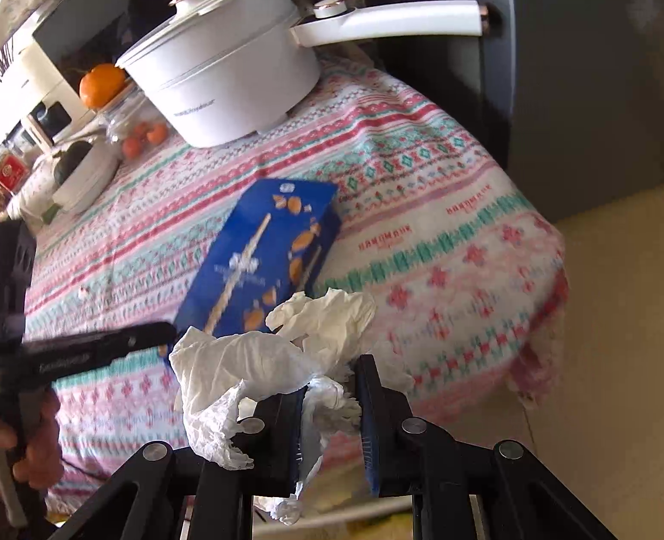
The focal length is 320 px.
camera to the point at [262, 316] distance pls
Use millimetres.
Estimated at 201 mm.

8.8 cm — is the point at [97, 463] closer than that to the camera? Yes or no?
no

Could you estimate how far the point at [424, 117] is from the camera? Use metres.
Estimated at 0.295 m.

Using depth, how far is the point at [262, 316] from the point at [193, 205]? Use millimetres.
206 mm or so.

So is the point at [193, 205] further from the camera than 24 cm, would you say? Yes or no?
yes

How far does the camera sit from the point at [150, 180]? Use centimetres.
Its depth is about 41.4 cm.

